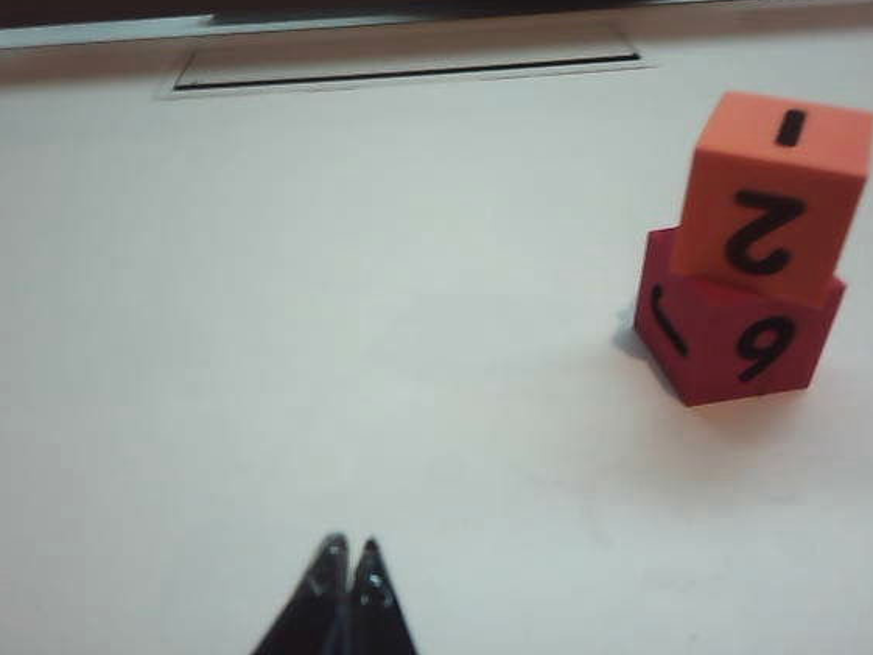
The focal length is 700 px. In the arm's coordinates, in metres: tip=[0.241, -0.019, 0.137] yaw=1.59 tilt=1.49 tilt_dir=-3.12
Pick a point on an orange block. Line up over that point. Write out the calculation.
Orange block: pixel (780, 165)
Spot straight below the gripper: below the image
Offset right in the image ≈ 0.118 m
Offset up in the image ≈ 0.147 m
Image right, in the arm's axes = (cos(yaw), sin(yaw)) = (cos(1.59), sin(1.59)) = (-0.019, 1.000)
Image up, in the arm's axes = (-sin(yaw), cos(yaw)) = (-1.000, -0.019)
Move = offset right * image right + offset up * image up = 0.118 * (-0.019, 1.000) + 0.147 * (-1.000, -0.019) = (-0.149, 0.115) m
Target = tip + move = (0.241, -0.019) + (-0.149, 0.115) = (0.092, 0.096) m
Distance to move = sqrt((-0.149)^2 + 0.115^2) = 0.188 m
Lined up before moving (within 0.02 m)? 0.188 >= 0.02, so no
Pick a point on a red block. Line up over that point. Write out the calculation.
Red block: pixel (725, 343)
Spot straight below the gripper: below the image
Offset right in the image ≈ 0.112 m
Offset up in the image ≈ 0.145 m
Image right, in the arm's axes = (cos(yaw), sin(yaw)) = (cos(1.59), sin(1.59)) = (-0.019, 1.000)
Image up, in the arm's axes = (-sin(yaw), cos(yaw)) = (-1.000, -0.019)
Move = offset right * image right + offset up * image up = 0.112 * (-0.019, 1.000) + 0.145 * (-1.000, -0.019) = (-0.147, 0.109) m
Target = tip + move = (0.241, -0.019) + (-0.147, 0.109) = (0.094, 0.090) m
Distance to move = sqrt((-0.147)^2 + 0.109^2) = 0.183 m
Lined up before moving (within 0.02 m)? 0.183 >= 0.02, so no
